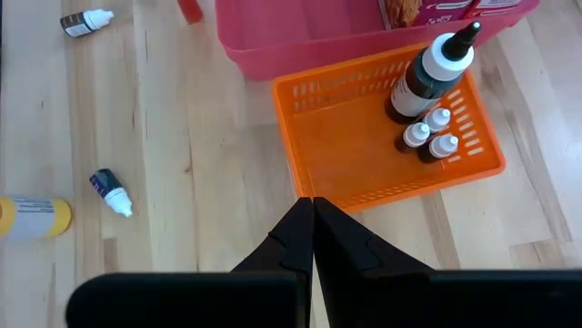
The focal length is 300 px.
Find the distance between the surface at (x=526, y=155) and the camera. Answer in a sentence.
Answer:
Measured from the camera, the surface at (x=526, y=155) is 0.270 m away.
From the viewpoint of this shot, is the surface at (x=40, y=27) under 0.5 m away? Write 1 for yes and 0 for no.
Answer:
1
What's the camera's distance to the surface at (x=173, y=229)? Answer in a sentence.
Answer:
In camera coordinates, the surface at (x=173, y=229) has a depth of 0.267 m.
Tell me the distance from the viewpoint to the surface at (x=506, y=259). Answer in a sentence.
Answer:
The depth of the surface at (x=506, y=259) is 0.253 m.
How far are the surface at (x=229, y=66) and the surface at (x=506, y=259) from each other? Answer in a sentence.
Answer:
Measured point to point, the surface at (x=229, y=66) and the surface at (x=506, y=259) are 0.308 m apart.
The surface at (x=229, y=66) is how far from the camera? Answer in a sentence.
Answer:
The camera is separated from the surface at (x=229, y=66) by 0.297 m.
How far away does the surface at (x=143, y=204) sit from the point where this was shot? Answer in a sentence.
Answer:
From the lens, the surface at (x=143, y=204) is about 0.272 m away.
